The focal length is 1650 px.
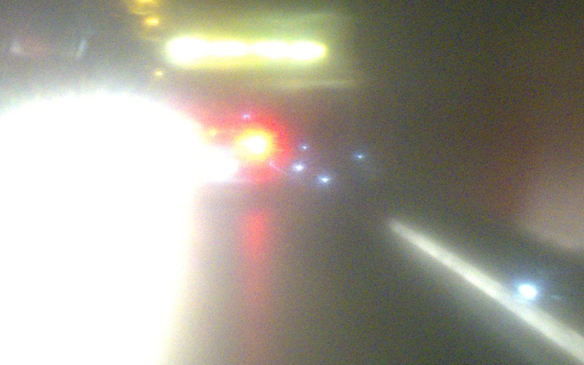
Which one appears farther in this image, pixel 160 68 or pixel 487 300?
pixel 160 68

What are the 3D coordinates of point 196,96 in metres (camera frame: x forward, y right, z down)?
(76.86, -4.45, -3.98)

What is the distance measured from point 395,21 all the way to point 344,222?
31.7 ft

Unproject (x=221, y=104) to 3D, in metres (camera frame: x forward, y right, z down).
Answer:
(76.91, -3.28, -3.61)

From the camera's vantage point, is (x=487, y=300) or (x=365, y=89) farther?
(x=365, y=89)

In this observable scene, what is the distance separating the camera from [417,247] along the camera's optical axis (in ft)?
62.0

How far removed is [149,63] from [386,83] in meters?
11.1

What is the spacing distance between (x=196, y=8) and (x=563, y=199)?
59491 mm

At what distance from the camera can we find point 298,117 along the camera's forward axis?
253 feet

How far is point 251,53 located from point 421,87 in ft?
26.5

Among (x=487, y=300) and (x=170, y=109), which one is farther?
(x=170, y=109)

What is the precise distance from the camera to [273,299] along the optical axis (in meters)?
77.2

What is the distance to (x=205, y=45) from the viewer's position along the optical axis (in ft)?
251

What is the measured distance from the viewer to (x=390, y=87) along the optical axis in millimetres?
76909

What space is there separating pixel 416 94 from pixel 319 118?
465 centimetres

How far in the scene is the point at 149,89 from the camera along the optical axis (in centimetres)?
7655

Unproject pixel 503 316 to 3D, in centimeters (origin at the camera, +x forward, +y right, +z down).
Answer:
(1225, 157, 99)

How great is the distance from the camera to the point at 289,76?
253 ft

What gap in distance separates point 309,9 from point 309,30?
3.10 ft

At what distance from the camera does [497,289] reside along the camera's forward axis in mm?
13926

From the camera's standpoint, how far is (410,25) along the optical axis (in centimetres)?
7665
